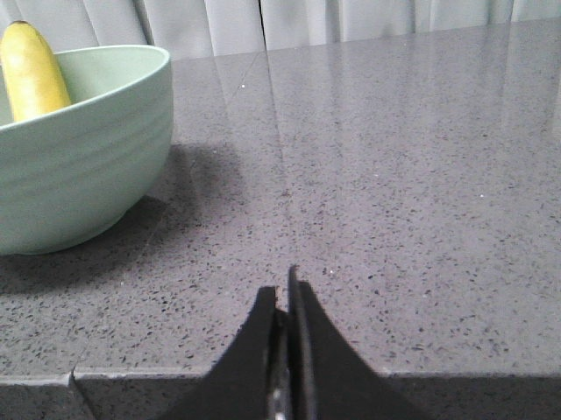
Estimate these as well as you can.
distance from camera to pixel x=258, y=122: 0.434 m
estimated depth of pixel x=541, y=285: 0.198 m
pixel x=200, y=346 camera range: 0.193 m
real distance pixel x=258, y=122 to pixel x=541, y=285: 0.298 m
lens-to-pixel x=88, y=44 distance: 0.745 m
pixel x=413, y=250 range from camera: 0.231 m
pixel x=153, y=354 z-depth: 0.193 m
